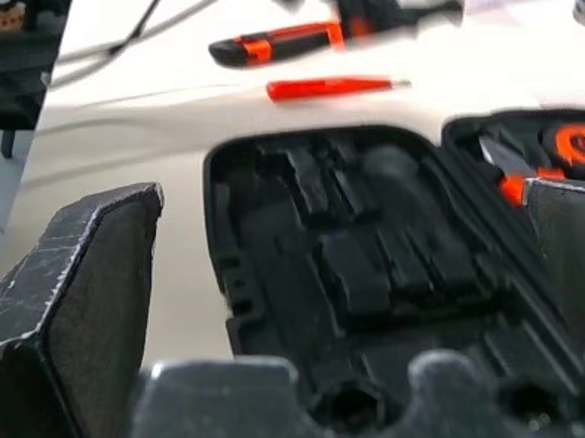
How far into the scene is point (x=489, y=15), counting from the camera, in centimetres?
about 63.9 centimetres

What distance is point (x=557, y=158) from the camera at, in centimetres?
about 34.7 centimetres

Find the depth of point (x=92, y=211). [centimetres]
about 7.7 centimetres

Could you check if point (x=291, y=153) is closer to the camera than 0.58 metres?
yes

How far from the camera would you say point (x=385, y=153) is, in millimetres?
about 355 millimetres

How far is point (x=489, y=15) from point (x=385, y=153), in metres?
about 0.378 metres

